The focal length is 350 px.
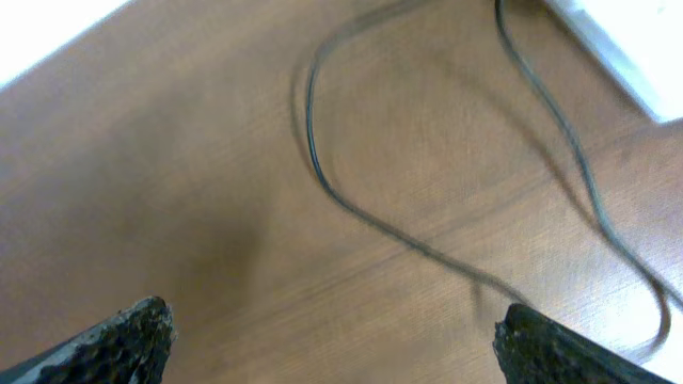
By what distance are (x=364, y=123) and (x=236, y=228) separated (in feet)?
0.480

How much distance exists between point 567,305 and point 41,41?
0.583m

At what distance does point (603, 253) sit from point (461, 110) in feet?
0.478

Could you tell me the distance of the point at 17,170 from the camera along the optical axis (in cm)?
38.2

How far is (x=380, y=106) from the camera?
30.2 cm

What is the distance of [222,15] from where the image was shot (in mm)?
364

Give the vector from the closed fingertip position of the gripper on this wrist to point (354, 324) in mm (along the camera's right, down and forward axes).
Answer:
(13, 68, 172)

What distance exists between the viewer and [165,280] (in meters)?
0.312

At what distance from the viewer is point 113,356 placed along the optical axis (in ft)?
0.236

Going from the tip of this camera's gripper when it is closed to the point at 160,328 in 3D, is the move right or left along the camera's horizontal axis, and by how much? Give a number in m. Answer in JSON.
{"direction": "left", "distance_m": 0.047}

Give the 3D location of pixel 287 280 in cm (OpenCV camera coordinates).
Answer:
(-4.2, 7.4, 28.7)

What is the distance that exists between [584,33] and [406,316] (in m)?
0.264

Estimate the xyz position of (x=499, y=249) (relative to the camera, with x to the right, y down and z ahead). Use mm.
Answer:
(120, 43, 256)

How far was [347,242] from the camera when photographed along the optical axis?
0.926 ft

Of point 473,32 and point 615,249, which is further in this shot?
point 473,32

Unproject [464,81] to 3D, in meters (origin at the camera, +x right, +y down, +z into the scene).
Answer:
(0.106, -0.092, 0.290)

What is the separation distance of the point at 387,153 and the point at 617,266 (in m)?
0.181

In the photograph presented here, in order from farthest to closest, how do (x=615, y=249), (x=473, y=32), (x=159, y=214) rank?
(x=159, y=214) → (x=473, y=32) → (x=615, y=249)

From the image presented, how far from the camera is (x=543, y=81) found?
275mm

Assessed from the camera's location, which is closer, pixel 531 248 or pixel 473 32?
pixel 531 248

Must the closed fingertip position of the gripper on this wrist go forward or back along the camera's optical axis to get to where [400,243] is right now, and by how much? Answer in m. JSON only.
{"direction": "forward", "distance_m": 0.178}

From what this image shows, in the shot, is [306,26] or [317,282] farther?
[306,26]

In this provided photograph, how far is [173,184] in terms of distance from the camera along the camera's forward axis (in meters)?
0.333

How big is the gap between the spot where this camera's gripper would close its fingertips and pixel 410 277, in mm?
182

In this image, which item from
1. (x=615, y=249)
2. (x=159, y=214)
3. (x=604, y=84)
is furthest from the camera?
(x=159, y=214)

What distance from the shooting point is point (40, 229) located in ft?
1.174
